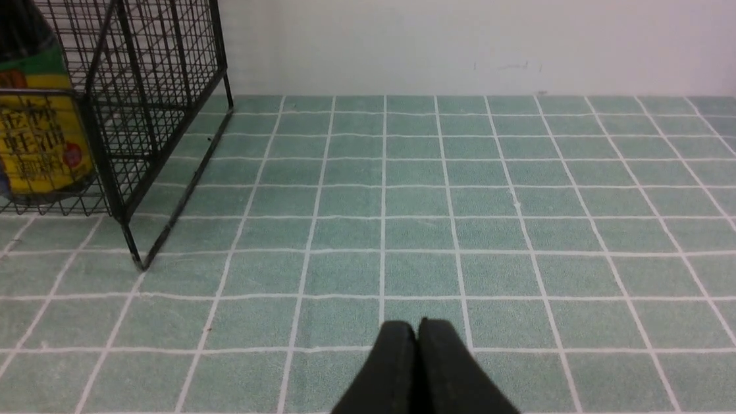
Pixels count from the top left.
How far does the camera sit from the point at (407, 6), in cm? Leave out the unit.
52.9
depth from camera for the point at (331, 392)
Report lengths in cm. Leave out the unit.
30.0
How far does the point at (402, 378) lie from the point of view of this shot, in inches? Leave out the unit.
3.6
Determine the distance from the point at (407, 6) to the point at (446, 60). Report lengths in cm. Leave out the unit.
6.3
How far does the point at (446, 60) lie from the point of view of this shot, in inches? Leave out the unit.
22.0
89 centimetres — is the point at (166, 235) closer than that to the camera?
yes
